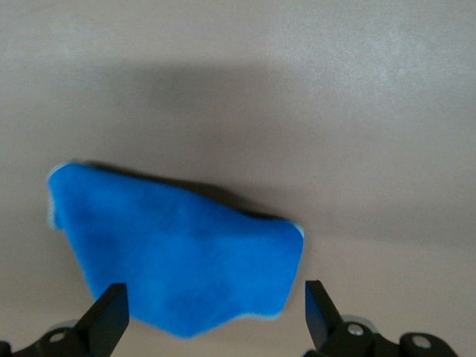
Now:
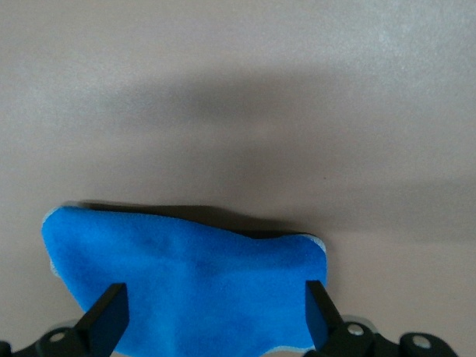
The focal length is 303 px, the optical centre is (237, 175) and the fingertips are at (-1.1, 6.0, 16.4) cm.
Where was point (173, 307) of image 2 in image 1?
[166, 268]
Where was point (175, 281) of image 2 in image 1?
[174, 244]
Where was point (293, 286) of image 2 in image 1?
[273, 263]
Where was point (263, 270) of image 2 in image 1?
[252, 246]
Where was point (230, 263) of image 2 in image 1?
[226, 236]
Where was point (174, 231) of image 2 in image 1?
[182, 202]
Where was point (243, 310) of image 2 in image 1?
[225, 278]
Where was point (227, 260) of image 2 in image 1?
[225, 233]
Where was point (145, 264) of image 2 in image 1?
[147, 227]
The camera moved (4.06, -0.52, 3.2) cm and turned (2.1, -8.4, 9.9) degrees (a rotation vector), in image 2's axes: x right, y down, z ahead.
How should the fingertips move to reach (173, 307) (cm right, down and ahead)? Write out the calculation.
In image 1: (166, 268)
Lens distortion: small
Corrected for the turn = (166, 268) rotated by (-2.1, 8.4, -9.9) degrees = (229, 285)
Disparity in x = 229 − 173 = 56 px
Pixels from centre = 229 − 237 = -8 px
Depth = (focal length × move right − pixels from centre × move ahead) ÷ disparity = (303 × 4.06 − (-8) × 3.2) ÷ 56 = (1230.18 − (-25.6)) ÷ 56 = 1255.78 ÷ 56 = 22.4 cm
Right of the camera = (x − centre x) × depth ÷ focal length = (173 − 237) × 22.4 ÷ 303 = -4.7 cm
Down from the camera = (y − centre y) × depth ÷ focal length = (307 − 175) × 22.4 ÷ 303 = 9.8 cm
Offset = (right, down, depth) − fingertips = (-4.7, 9.8, 22.4) − (-1.1, 6.0, 16.4) = (-3.6, 3.8, 6.0) cm
Is that point where the fingertips would close? no
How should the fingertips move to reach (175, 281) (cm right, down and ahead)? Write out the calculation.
In image 1: (174, 244)
Lens distortion: small
Corrected for the turn = (174, 244) rotated by (-2.1, 8.4, -9.9) degrees = (232, 260)
Disparity in x = 232 − 175 = 57 px
Pixels from centre = 232 − 237 = -5 px
Depth = (focal length × move right − pixels from centre × move ahead) ÷ disparity = (303 × 4.06 − (-5) × 3.2) ÷ 57 = (1230.18 − (-16)) ÷ 57 = 1246.18 ÷ 57 = 21.9 cm
Right of the camera = (x − centre x) × depth ÷ focal length = (175 − 237) × 21.9 ÷ 303 = -4.5 cm
Down from the camera = (y − centre y) × depth ÷ focal length = (281 − 175) × 21.9 ÷ 303 = 7.7 cm
Offset = (right, down, depth) − fingertips = (-4.5, 7.7, 21.9) − (-1.1, 6.0, 16.4) = (-3.4, 1.7, 5.5) cm
Is that point where the fingertips would close? no
